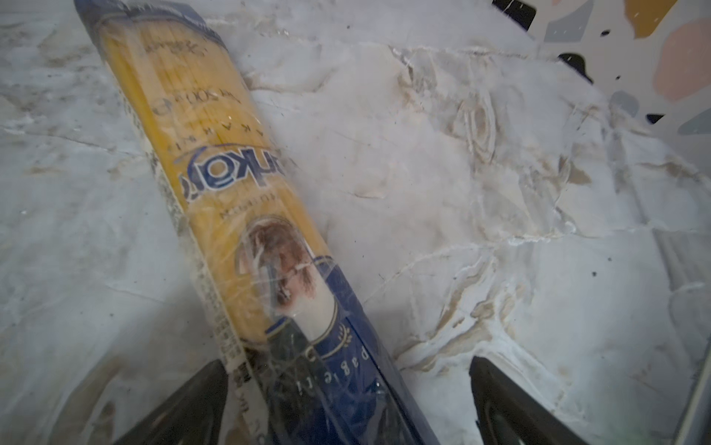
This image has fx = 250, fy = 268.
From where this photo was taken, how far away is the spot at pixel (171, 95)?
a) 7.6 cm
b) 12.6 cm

b) 12.6 cm

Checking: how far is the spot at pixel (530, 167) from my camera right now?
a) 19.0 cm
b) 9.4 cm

a) 19.0 cm

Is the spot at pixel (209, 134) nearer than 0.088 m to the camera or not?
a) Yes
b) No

b) No

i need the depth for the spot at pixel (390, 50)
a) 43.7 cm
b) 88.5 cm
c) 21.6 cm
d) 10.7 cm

c) 21.6 cm

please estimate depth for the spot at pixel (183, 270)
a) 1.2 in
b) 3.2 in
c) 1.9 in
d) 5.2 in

d) 5.2 in

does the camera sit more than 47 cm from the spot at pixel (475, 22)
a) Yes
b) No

b) No

